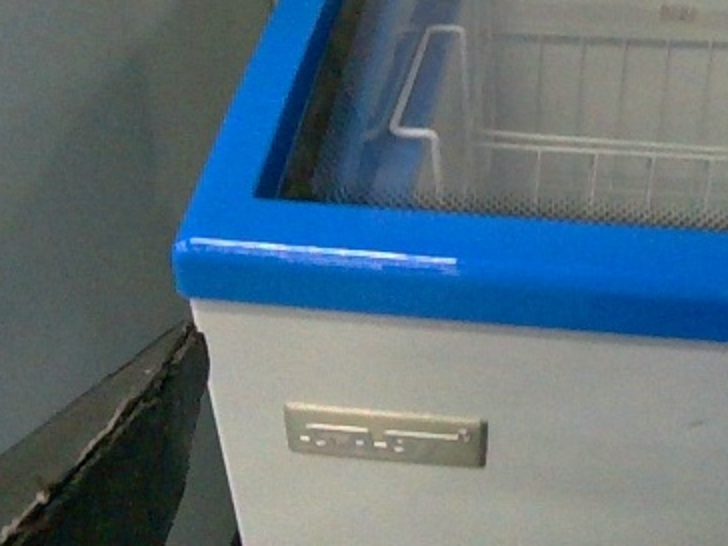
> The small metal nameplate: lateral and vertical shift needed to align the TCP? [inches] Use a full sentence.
Centering the claw on the small metal nameplate means moving it 1.2 inches to the left and 5.8 inches down.
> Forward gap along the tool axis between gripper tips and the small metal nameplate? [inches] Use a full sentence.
Moving straight along its axis, the tool tip reaches the level of the small metal nameplate after 4.8 inches.
